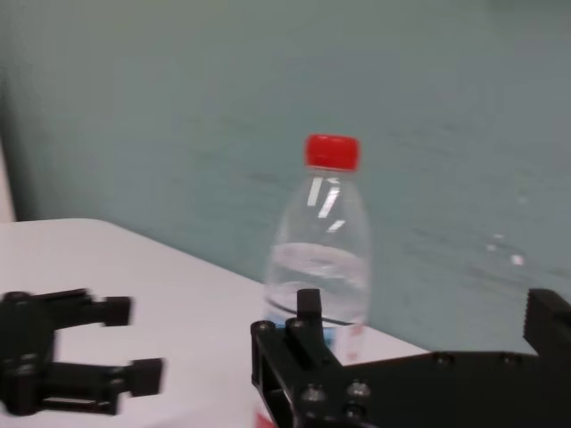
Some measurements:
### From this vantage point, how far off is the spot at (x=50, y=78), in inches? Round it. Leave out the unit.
41

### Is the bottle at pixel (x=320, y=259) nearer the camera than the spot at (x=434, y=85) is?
Yes

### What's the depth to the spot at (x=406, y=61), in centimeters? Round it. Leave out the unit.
57

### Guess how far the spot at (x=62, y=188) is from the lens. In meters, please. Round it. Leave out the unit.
1.07

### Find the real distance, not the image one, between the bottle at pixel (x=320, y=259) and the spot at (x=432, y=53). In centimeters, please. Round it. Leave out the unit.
34

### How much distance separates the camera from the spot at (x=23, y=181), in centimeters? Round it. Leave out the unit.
117

